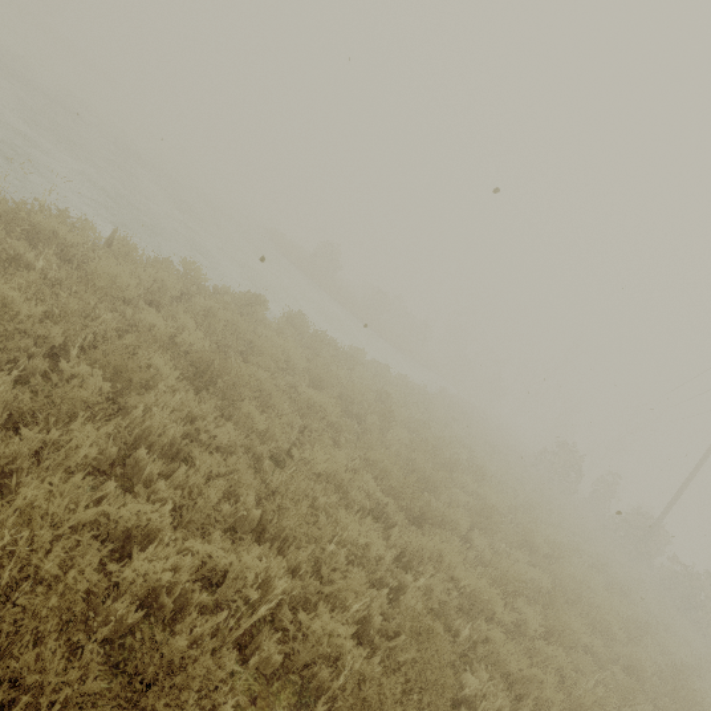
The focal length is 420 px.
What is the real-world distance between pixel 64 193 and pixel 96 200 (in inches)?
43.9

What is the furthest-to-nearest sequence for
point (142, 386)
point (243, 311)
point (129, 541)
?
1. point (243, 311)
2. point (142, 386)
3. point (129, 541)

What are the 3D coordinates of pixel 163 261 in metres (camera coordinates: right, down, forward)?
(-3.27, -1.60, 7.51)

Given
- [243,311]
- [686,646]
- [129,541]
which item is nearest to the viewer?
[129,541]

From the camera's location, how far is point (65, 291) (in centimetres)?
526

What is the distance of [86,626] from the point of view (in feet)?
8.57

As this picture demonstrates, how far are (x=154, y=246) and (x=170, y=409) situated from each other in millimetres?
7803

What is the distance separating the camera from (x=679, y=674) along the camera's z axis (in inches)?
325

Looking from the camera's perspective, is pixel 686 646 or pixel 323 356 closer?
pixel 323 356

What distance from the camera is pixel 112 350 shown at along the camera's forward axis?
4.75 meters

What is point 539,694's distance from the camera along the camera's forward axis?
4.37 meters

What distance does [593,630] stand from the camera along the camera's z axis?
26.6 feet

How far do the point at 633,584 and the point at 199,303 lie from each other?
660 inches

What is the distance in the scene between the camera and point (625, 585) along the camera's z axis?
1228cm

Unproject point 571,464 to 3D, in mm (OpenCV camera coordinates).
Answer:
(12220, 6191, 23262)

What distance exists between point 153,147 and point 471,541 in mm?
31335

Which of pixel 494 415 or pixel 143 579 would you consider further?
pixel 494 415

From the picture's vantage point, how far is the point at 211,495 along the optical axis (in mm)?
3773

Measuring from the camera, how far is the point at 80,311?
17.0 feet

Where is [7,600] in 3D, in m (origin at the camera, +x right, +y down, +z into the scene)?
(-2.01, 1.42, 2.53)
